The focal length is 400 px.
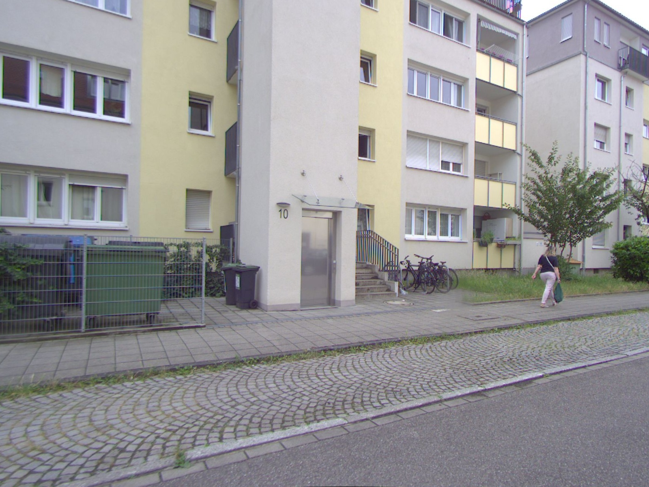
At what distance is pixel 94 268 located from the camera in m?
6.59

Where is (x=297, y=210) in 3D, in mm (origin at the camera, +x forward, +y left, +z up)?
(9180, 597, 721)

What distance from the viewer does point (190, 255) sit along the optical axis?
10.5m

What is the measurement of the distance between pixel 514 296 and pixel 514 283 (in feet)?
2.98

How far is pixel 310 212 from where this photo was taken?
9671mm

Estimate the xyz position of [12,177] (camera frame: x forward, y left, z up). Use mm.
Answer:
(10571, 7817, 1600)

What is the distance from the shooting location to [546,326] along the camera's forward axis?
8012 mm

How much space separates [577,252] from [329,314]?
1838 cm

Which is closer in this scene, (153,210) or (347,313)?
(347,313)

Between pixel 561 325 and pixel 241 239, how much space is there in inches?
301

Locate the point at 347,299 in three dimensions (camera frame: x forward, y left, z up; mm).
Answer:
(9831, -576, -1333)

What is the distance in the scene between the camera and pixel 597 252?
22.5 metres

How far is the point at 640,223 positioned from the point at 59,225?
102ft

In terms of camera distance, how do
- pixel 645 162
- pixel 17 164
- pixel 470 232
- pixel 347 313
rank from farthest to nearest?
pixel 645 162
pixel 470 232
pixel 17 164
pixel 347 313

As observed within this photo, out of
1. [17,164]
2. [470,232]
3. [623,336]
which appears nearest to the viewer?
[623,336]

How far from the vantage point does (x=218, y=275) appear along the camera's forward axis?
10898mm

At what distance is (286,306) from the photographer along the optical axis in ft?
29.8

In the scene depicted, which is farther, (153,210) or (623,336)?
(153,210)

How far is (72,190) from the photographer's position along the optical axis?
439 inches

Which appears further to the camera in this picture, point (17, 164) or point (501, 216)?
point (501, 216)

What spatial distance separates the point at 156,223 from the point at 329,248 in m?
5.16

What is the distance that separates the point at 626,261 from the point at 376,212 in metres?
10.9

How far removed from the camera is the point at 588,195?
15.4 metres
